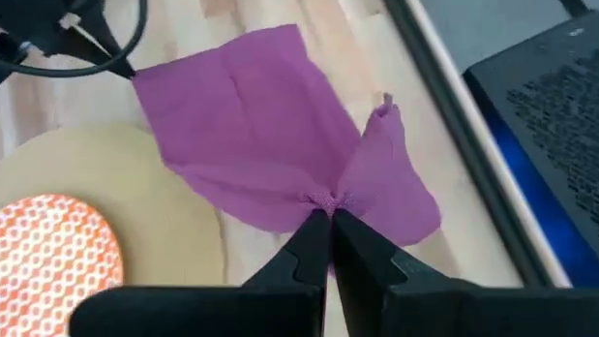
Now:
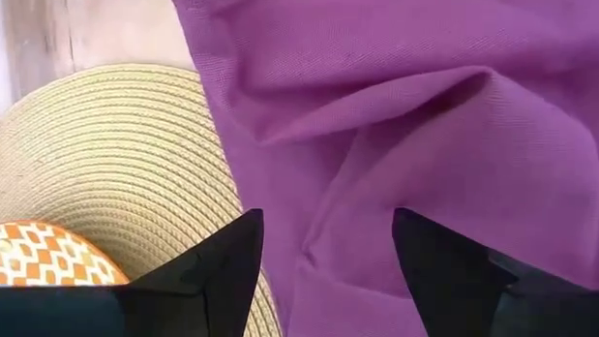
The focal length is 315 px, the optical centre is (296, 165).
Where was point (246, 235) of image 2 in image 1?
on the gripper
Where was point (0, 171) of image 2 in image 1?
[8, 182]
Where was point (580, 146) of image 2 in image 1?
[247, 138]
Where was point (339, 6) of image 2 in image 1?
[175, 100]
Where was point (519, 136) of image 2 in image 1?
[229, 136]
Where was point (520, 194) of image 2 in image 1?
[233, 154]
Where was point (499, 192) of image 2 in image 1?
[228, 154]
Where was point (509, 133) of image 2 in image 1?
[226, 135]
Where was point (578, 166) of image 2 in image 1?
[247, 143]
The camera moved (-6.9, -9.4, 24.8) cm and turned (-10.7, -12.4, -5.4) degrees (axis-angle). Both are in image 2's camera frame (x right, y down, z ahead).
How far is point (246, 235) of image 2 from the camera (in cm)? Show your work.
Match in image 1: it moves with the camera, so can't triangulate
Estimated depth: about 8.1 cm
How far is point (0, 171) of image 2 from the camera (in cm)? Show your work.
Match in image 1: (8, 182)
Lens distortion: small
Without the rotation = (8, 182) rotated by (10.7, 12.4, 5.4) degrees = (113, 104)
Parallax in x = 113 - 0 = 113 px
Pixels from centre = 113 - 296 = -183 px
Depth = (focal length * move right - pixels from centre * move ahead) / parallax = (315 * (-6.9) - (-183) * 24.8) / 113 = (-2173.5 - (-4538.4)) / 113 = 2364.9 / 113 = 20.9 cm
